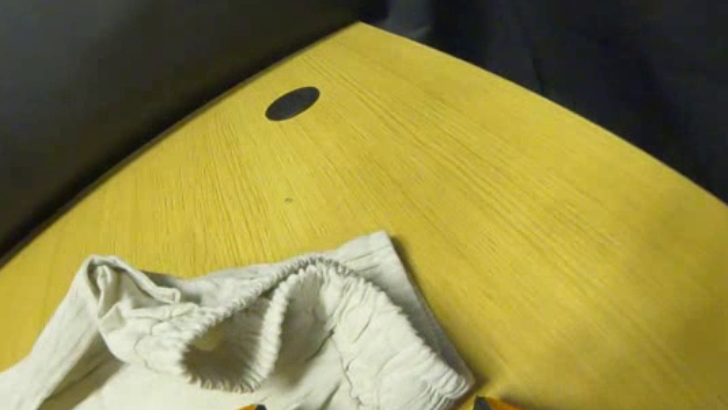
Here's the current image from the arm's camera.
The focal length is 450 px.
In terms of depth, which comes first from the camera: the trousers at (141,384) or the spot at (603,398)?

The spot at (603,398) is the nearer one.

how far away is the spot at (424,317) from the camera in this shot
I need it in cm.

It's 18.4 cm away.

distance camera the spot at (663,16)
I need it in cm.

About 34.5 cm from the camera.

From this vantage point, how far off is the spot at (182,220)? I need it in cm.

Somewhere near 31.2 cm.

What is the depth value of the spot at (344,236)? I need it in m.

Around 0.250 m.

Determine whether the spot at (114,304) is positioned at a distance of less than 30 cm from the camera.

yes

